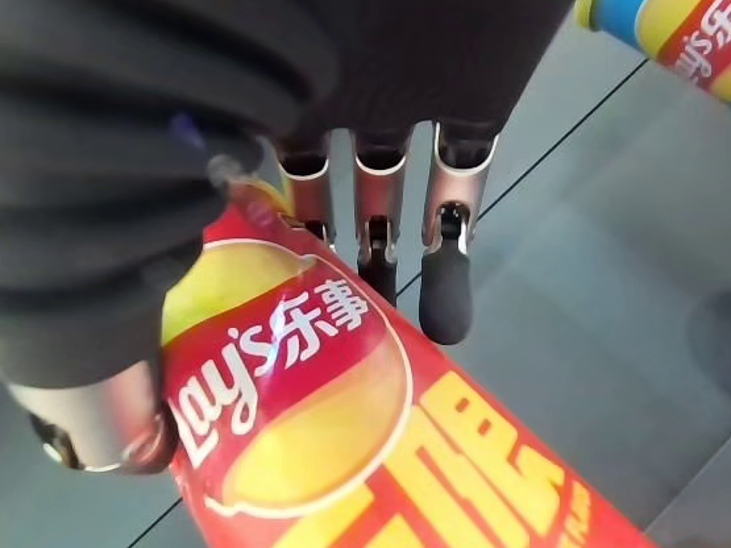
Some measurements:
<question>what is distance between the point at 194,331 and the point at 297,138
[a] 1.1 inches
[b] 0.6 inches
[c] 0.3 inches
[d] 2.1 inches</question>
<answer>d</answer>
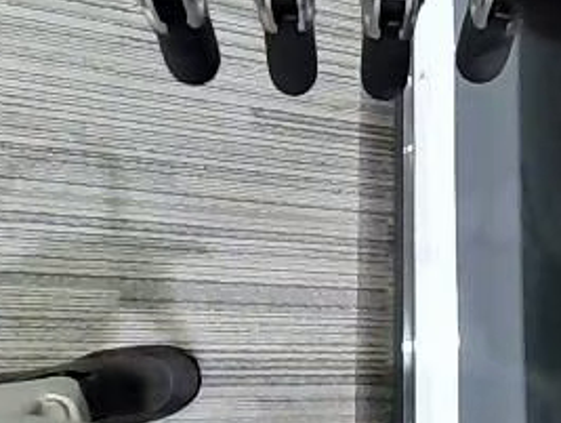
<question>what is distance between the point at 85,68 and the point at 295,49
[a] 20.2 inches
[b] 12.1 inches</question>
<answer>a</answer>
